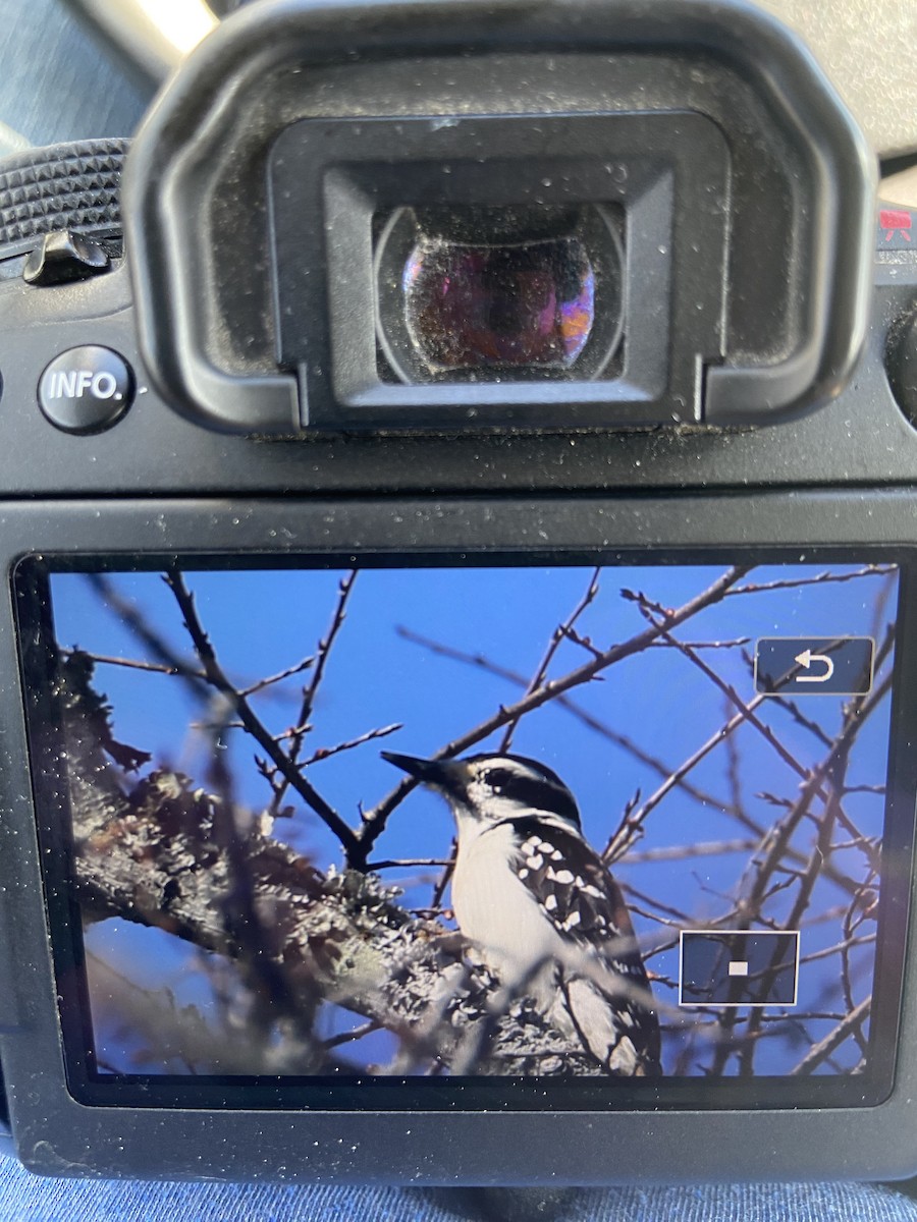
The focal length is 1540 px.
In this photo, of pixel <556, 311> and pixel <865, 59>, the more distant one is pixel <865, 59>.
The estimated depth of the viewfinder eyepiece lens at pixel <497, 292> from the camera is 10.6 cm.
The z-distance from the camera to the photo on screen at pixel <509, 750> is 11.9 cm.
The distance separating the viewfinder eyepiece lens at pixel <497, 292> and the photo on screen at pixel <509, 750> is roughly 3.5 cm.
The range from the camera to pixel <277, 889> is 12.0 cm.
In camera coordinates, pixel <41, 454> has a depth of 11.6 cm.
